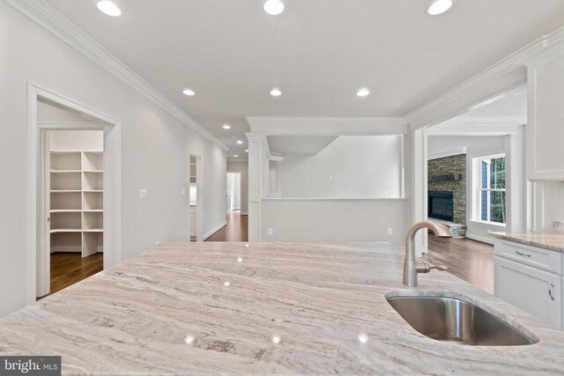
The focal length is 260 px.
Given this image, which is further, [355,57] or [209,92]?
[209,92]

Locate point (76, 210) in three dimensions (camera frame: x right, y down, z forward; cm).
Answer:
(-365, 39, 453)

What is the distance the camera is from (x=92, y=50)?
225 centimetres

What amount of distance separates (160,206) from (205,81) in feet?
6.12

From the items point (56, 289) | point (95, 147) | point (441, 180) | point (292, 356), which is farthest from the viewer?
point (441, 180)

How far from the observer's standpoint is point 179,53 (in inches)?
93.8

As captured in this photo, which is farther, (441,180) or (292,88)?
(441,180)

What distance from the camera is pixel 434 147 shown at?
6773 mm

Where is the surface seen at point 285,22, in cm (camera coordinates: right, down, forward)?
(3, -125, 192)

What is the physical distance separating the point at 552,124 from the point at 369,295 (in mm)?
2328

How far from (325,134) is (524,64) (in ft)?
9.29

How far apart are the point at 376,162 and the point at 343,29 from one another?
571 cm

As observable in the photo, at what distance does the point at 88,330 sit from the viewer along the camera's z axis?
69 centimetres

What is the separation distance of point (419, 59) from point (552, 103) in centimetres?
109

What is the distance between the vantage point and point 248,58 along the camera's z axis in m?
2.46

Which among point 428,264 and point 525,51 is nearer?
point 428,264

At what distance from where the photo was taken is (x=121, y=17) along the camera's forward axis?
188 cm

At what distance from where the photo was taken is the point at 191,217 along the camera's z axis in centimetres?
591

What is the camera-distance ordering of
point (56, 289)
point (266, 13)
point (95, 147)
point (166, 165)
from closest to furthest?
point (266, 13)
point (56, 289)
point (166, 165)
point (95, 147)

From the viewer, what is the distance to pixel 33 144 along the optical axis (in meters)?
1.77

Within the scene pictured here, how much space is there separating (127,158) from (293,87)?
2.12m

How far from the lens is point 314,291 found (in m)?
0.96

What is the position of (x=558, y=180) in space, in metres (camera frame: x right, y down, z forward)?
(2.18, -0.06, 2.02)
